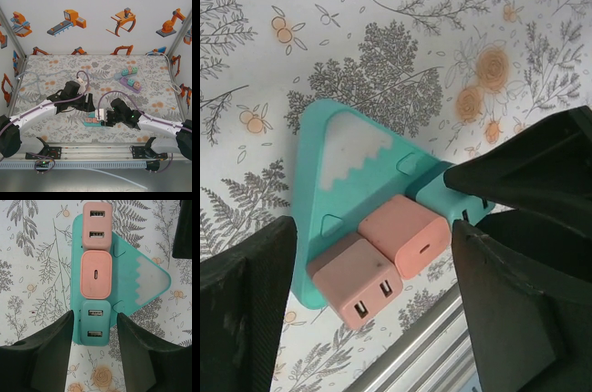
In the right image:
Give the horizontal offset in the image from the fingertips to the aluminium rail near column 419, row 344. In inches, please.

I'd say 1.7 inches to the right.

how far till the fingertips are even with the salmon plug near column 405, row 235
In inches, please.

Estimated 1.2 inches.

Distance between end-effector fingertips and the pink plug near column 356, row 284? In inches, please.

It measures 2.4 inches.

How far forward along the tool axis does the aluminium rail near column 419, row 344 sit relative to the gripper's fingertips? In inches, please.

The aluminium rail near column 419, row 344 is 0.6 inches ahead.

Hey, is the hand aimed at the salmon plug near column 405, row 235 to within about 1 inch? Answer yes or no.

no

